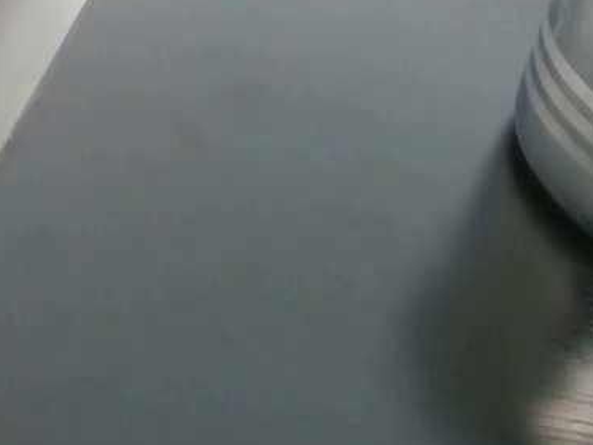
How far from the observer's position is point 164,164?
0.34m

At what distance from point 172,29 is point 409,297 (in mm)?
168

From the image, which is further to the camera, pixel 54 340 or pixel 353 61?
pixel 353 61

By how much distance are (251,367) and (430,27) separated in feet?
0.86

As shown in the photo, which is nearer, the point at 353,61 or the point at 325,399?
the point at 325,399

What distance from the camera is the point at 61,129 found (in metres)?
0.34

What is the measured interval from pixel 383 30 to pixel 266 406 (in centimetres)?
25.3

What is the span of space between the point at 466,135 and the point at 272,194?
0.11 metres

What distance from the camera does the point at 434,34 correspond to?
18.94 inches

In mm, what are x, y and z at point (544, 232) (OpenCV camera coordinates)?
(96, 4, 372)

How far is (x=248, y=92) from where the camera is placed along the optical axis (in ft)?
1.28

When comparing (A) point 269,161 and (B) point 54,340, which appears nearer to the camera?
(B) point 54,340

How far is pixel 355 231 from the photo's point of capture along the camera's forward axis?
0.34 metres

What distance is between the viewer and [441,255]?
1.121ft

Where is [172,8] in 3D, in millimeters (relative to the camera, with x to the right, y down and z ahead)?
(-54, -92, 428)

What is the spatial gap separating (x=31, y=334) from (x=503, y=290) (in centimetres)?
16.2

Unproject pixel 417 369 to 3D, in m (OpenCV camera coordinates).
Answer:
(0.037, 0.045, 0.293)

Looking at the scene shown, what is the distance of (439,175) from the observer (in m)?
0.38

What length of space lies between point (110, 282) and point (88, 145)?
0.224ft

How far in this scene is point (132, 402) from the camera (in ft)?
0.83

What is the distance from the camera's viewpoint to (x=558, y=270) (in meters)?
0.35
